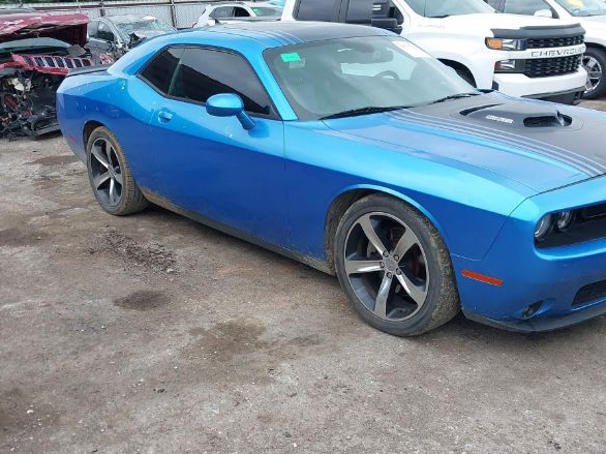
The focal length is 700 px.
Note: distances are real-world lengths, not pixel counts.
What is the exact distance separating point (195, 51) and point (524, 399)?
3.28 m

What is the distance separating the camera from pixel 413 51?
517 centimetres

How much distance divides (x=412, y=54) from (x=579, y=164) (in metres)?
2.05

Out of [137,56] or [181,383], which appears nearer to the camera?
[181,383]

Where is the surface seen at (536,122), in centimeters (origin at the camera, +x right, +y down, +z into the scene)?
(132, -59, 400)

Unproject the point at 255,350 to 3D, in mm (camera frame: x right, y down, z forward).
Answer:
(-250, 652, 3690)

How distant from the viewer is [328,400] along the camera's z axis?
319 centimetres

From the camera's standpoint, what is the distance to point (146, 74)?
5385 mm

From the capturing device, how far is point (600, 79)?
36.2 ft

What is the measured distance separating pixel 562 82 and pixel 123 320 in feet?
21.5

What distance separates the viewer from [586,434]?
2891mm

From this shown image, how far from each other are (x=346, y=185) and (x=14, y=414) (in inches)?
78.1

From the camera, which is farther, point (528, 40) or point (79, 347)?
point (528, 40)

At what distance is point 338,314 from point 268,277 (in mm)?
754

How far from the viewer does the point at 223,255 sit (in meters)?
5.10

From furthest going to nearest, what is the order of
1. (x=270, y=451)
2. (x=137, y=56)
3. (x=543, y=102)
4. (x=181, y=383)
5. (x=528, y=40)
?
(x=528, y=40) > (x=137, y=56) > (x=543, y=102) > (x=181, y=383) > (x=270, y=451)

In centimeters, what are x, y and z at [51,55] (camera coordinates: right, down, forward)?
(-360, -245, 1006)

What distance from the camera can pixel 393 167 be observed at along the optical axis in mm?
3578

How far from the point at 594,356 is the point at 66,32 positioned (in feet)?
30.3

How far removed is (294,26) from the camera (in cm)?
512

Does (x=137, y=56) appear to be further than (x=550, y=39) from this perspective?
No

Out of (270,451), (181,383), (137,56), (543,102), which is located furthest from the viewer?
(137,56)

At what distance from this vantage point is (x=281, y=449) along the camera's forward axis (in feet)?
9.39
